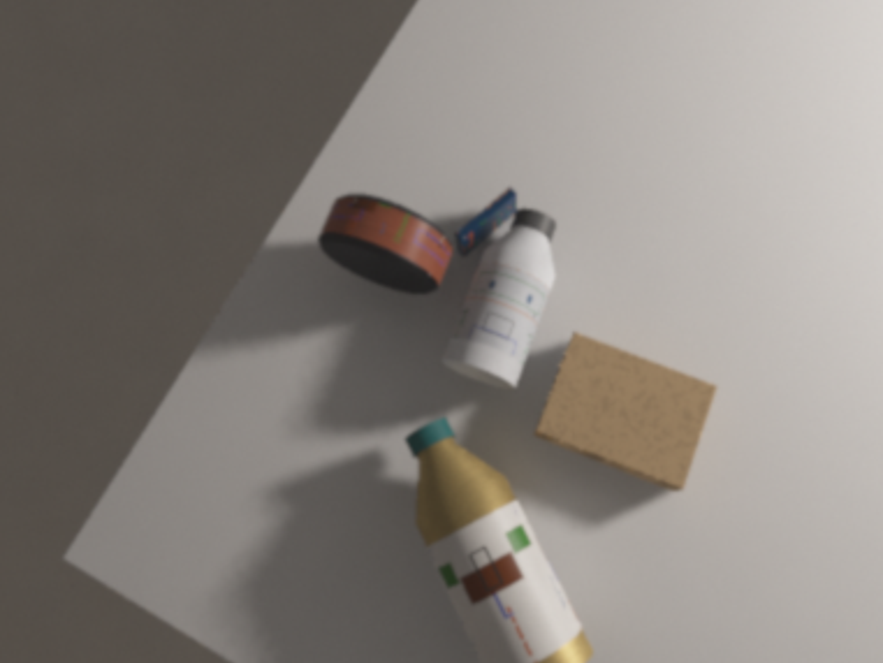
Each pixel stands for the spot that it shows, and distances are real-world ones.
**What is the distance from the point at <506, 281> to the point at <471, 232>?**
Around 5 cm.

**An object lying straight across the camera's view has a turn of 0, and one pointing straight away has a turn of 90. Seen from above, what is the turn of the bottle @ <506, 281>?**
Around 69 degrees.

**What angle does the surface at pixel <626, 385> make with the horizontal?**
Around 0 degrees.

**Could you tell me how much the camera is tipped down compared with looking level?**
Around 76 degrees.

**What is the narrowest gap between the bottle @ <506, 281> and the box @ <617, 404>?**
Around 2 cm.

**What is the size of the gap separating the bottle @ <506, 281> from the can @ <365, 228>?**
Around 2 cm.

